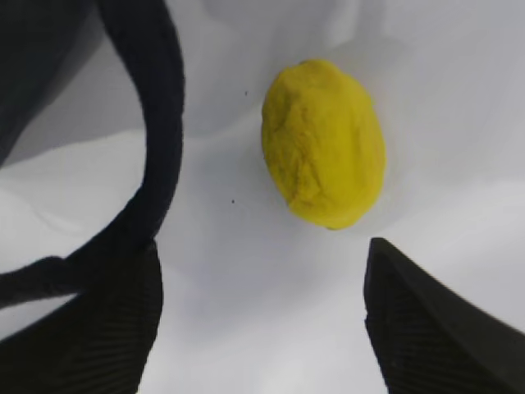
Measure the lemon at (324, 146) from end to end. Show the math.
Physical span ≈ 7.5 cm
Endpoints: (296, 65), (351, 224)
Span in the image = √((351 − 296)² + (224 − 65)²) = 168 px
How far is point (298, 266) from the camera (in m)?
0.21
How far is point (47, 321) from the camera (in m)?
0.08
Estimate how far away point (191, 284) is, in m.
0.23
